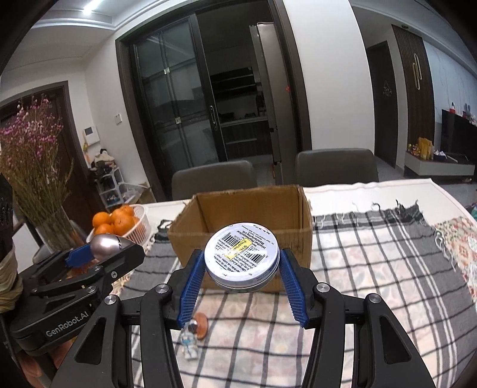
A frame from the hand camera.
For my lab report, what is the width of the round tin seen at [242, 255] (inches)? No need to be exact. 2 in
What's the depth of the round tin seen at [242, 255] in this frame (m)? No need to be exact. 0.11 m
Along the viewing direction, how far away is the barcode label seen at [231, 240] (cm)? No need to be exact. 12 cm
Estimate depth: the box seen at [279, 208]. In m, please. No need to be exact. 0.38 m
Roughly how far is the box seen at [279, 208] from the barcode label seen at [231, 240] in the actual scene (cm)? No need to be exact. 28 cm
